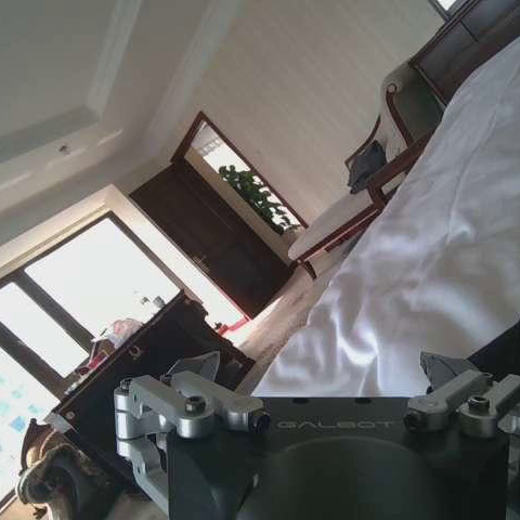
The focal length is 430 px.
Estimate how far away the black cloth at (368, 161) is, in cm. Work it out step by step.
Real size ≈ 40.8 cm
Edge pixels: (349, 185), (382, 146)
Size in pixels = √((382 - 349)² + (185 - 146)²) = 51 px
Depth = focal length × real size / size in pixels = 430 × 40.8 / 51 = 344.0 cm
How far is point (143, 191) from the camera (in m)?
4.75
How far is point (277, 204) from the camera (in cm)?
519.2
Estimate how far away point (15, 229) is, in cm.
390.1
